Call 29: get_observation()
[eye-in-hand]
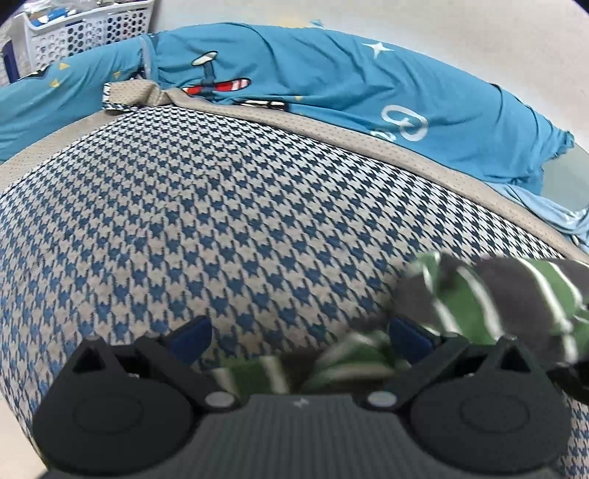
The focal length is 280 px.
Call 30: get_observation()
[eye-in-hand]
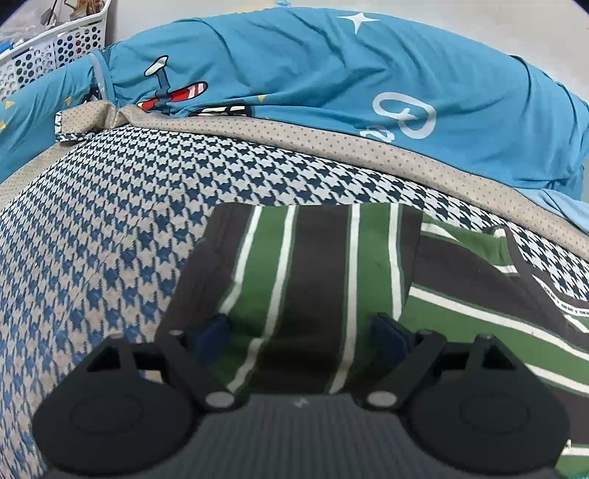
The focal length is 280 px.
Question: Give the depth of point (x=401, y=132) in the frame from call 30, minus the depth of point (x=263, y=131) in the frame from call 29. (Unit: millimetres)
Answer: -118 millimetres

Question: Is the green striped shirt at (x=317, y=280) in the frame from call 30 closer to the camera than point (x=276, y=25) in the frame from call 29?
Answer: Yep

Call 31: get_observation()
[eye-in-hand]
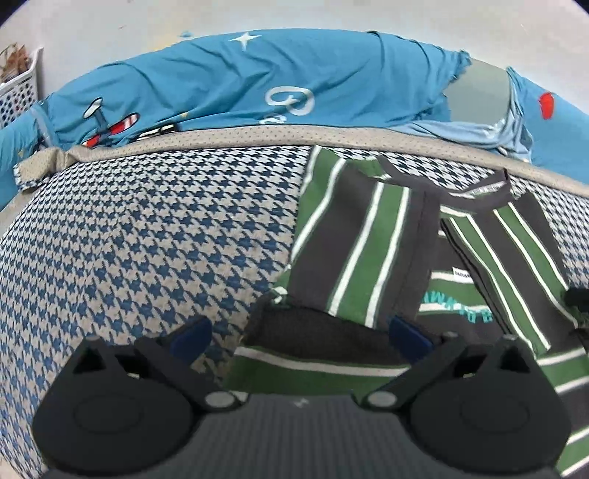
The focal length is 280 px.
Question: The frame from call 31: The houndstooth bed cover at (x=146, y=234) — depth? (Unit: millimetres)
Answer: ~268 millimetres

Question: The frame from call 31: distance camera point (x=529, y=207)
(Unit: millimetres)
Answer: ~250 millimetres

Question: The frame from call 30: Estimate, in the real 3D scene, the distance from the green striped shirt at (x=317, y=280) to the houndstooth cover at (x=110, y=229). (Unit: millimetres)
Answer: ~199 millimetres

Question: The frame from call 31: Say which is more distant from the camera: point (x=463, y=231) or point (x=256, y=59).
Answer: Point (x=256, y=59)

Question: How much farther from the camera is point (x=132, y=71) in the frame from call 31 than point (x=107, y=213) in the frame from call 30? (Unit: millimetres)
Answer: 114 millimetres

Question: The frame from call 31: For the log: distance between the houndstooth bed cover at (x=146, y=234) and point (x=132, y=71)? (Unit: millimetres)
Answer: ~341 millimetres

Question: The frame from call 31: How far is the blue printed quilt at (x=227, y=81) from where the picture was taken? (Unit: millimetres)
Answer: ~348 millimetres

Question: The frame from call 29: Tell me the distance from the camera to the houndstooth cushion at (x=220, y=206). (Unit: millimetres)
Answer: ~267 millimetres

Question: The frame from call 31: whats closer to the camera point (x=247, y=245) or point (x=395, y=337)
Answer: Point (x=395, y=337)

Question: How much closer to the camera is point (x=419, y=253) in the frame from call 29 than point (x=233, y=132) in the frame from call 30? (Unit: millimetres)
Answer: 60 millimetres

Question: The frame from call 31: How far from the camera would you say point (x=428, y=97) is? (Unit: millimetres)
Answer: ~328 millimetres

